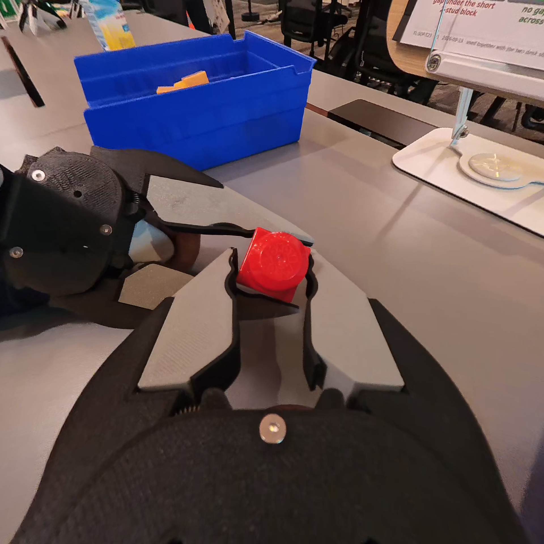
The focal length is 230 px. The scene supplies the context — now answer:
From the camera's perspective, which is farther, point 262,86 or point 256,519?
point 262,86

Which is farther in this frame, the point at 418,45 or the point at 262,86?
the point at 262,86

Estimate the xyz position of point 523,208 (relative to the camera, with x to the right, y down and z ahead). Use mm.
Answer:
(298, -75, 271)

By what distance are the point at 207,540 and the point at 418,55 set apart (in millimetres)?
374

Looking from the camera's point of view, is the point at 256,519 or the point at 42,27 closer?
the point at 256,519

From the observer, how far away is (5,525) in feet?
0.44

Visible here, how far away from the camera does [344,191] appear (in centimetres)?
30.4

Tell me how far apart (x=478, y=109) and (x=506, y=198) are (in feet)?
9.23

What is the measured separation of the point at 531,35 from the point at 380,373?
0.30m

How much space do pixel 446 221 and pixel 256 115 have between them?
0.28 metres

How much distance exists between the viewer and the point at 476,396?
0.546 feet

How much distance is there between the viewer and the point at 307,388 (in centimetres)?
17.2

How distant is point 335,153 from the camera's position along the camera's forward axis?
35.9 cm

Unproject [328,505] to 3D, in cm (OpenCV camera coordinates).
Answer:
(1.0, 4.1, 4.0)

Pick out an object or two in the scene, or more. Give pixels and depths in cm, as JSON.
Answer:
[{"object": "blue bin", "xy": [194, 129], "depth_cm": 28.3}, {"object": "red block", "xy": [272, 266], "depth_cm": 9.8}]

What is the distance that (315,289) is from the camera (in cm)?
10.0

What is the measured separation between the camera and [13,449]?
15.5cm

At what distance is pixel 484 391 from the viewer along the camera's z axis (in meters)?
0.17
